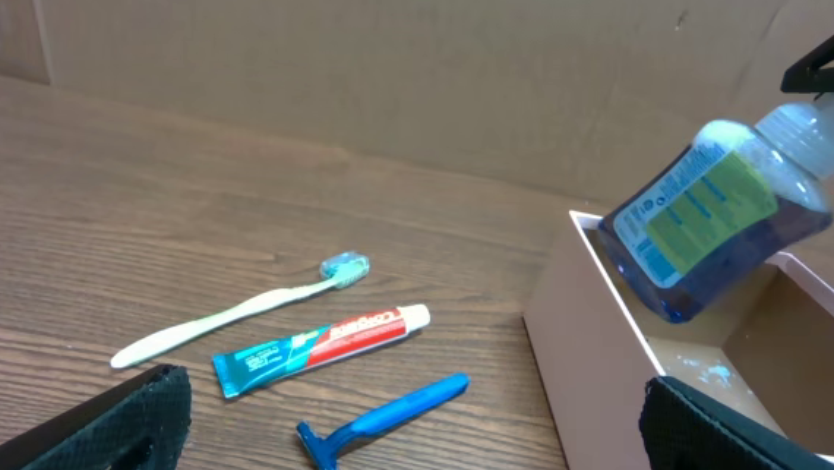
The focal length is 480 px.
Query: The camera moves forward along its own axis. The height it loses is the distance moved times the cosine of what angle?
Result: Approximately 59 degrees
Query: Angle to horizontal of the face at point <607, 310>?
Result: Approximately 89 degrees
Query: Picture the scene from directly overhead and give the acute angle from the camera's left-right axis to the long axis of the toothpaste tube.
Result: Approximately 28 degrees
